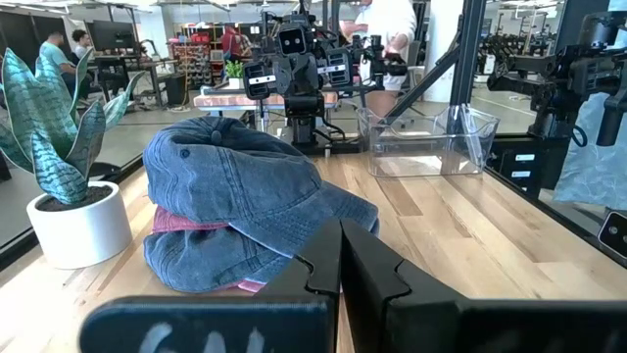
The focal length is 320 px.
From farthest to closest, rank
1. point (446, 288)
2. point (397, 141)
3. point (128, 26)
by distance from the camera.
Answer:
point (128, 26) → point (397, 141) → point (446, 288)

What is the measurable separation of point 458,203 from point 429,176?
9.6 cm

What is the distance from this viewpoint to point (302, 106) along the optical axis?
67.3cm

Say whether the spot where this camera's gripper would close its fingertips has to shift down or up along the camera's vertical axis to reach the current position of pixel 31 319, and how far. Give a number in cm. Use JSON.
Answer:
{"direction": "down", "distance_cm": 10.9}

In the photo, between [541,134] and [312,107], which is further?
[541,134]

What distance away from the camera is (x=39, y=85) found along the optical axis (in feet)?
1.077

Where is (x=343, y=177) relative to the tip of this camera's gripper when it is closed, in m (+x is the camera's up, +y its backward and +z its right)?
(0.021, -0.447, 0.038)

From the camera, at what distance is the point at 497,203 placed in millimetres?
467

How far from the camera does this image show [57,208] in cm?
36.4

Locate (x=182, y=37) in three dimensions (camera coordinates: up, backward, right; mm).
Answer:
(1424, -3177, -1343)

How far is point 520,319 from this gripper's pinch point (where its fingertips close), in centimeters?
7.5

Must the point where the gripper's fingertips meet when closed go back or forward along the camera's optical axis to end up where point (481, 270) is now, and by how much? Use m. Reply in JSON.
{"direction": "forward", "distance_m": 0.228}

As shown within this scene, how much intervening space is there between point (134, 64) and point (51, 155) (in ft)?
11.598

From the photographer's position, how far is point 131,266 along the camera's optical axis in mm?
352

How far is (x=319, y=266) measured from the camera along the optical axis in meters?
0.070

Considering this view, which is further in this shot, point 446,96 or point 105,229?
point 446,96

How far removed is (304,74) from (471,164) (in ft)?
1.173

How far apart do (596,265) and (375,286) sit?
1.332ft

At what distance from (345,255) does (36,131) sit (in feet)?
1.264

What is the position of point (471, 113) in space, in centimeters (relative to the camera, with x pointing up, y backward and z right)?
(14.4, -69.2, 34.2)

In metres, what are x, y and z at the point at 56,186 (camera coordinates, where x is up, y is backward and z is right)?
(-0.009, -0.351, -0.291)

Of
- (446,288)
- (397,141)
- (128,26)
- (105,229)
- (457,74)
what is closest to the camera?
(446,288)

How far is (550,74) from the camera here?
29.07 inches

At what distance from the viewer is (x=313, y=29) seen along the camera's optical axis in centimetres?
54.1

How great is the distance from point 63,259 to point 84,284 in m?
0.062

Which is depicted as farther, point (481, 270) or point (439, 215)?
point (439, 215)

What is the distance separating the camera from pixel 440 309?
0.042 meters
